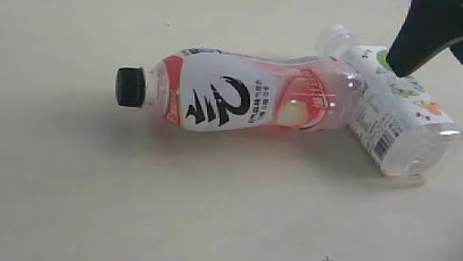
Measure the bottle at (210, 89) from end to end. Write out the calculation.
Physical size ≈ 21.0 cm
Endpoints: (116, 89), (361, 89)
Size in the image = 361 - 116 = 245 px
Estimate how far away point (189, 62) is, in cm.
42.9
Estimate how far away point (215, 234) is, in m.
0.402
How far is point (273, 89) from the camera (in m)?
0.450
